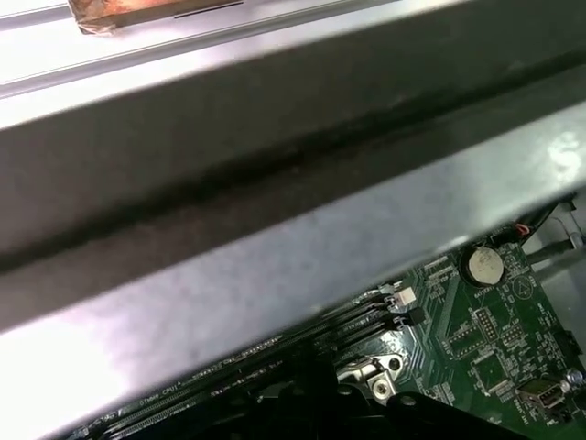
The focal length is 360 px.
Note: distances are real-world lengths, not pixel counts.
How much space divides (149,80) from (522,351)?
0.253 m

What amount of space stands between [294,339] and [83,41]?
0.662ft

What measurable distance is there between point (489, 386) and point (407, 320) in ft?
0.200

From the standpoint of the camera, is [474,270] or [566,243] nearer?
[474,270]

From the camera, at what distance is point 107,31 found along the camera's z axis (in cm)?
20.7

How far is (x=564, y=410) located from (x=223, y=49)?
273mm

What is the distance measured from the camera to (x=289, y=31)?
0.230 m

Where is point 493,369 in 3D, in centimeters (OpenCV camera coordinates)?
(10.3, 7.4, 18.3)

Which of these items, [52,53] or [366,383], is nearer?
[366,383]

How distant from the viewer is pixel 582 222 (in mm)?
226

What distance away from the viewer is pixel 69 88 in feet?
0.650

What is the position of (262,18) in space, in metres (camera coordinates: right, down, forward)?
(-0.019, -0.131, 0.228)

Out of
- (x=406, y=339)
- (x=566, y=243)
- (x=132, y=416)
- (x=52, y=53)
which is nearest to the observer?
(x=132, y=416)

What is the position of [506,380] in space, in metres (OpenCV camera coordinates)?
(0.109, 0.079, 0.183)

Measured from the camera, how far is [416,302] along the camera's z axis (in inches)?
6.72

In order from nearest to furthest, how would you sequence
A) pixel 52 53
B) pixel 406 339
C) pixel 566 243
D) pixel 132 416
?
pixel 132 416
pixel 406 339
pixel 52 53
pixel 566 243

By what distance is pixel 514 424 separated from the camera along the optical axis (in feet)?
0.586

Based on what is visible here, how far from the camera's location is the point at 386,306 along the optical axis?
17.3 centimetres

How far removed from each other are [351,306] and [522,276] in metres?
0.101

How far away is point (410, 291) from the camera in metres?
0.165

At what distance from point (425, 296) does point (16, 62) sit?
25.3 cm

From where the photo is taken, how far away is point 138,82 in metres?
0.206

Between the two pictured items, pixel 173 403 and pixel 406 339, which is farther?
pixel 406 339
